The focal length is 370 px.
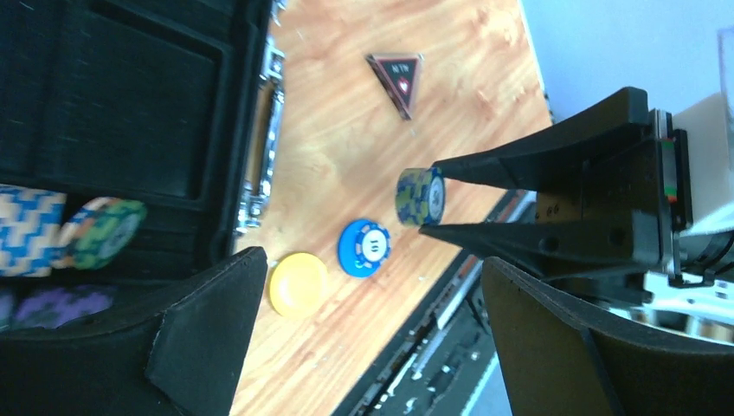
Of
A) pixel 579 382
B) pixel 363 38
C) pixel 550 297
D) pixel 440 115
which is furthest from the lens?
pixel 440 115

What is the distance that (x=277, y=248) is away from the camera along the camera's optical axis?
0.916ft

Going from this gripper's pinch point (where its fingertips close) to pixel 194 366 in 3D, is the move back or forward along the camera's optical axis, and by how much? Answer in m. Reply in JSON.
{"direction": "back", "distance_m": 0.059}

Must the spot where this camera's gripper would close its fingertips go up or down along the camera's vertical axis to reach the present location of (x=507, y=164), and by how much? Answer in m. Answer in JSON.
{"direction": "up", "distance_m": 0.047}

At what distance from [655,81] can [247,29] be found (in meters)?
0.574

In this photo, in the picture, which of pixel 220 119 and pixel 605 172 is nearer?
pixel 605 172

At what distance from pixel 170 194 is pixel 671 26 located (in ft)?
2.032

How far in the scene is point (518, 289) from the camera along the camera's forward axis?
106 mm

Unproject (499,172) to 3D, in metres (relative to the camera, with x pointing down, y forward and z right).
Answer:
(-0.025, 0.235, 0.079)

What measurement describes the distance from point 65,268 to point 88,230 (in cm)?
3.1

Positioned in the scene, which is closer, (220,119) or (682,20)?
(220,119)

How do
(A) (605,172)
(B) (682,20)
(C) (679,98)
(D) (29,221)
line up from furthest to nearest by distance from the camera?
(C) (679,98), (B) (682,20), (A) (605,172), (D) (29,221)

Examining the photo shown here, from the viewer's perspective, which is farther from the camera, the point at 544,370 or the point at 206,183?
the point at 206,183

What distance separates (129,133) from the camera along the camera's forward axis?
0.210 meters

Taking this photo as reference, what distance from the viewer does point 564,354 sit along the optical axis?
80 millimetres

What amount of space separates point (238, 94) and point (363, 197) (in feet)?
0.475

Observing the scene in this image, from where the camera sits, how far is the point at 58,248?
16.3 centimetres

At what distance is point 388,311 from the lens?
1.163 feet

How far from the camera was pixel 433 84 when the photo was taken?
1.292 ft

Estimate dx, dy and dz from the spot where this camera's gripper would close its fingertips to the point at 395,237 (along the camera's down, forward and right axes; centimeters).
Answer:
(0.6, 21.0, 2.1)

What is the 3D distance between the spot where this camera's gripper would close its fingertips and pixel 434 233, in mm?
92

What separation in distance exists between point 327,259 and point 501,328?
20.5cm

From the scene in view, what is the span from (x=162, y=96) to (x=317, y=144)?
115 mm

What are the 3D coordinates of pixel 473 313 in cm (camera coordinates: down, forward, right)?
(12.0, 44.1, 11.8)

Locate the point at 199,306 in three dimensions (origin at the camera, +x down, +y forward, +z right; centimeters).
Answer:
(2.4, 9.3, -4.4)

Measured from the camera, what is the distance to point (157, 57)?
0.218 metres

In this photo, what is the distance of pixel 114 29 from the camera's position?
204 millimetres
